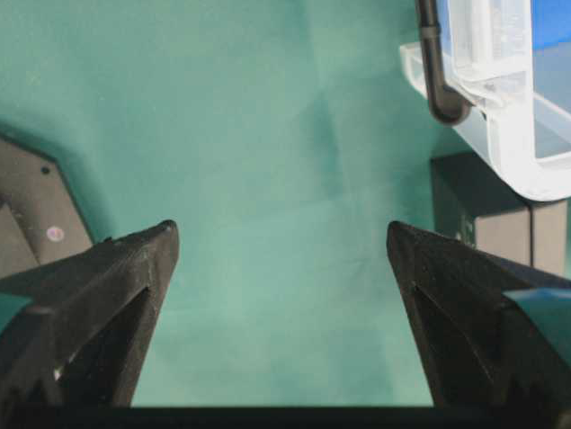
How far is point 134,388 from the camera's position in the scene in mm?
137

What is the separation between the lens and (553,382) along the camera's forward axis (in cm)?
8.8

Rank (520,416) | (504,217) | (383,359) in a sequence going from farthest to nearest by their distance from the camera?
1. (383,359)
2. (504,217)
3. (520,416)

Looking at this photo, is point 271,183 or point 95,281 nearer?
point 95,281

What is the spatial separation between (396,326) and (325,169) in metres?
0.16

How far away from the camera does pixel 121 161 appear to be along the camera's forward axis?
38.7 centimetres

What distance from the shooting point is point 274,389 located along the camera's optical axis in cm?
49.8

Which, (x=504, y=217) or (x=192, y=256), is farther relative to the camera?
(x=192, y=256)

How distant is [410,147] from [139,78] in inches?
7.46

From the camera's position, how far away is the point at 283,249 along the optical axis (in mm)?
432

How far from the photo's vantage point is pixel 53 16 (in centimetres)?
34.2

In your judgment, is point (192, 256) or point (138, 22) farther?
point (192, 256)

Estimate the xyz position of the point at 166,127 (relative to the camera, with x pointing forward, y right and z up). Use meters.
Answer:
(0.379, -0.079, 0.058)

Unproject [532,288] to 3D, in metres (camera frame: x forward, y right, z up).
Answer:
(0.104, 0.045, -0.013)

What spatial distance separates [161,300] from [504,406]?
9.3 cm

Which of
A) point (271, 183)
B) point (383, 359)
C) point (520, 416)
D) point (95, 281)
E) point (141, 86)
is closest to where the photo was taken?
point (520, 416)

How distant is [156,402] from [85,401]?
15.54 inches

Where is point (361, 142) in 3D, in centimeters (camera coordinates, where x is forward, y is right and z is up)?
(39.8, 5.2, 5.0)

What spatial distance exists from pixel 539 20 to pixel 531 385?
1.081 feet

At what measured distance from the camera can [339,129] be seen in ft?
1.28

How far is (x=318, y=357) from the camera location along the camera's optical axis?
19.09 inches

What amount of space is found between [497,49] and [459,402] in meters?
0.14

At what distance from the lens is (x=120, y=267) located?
123mm
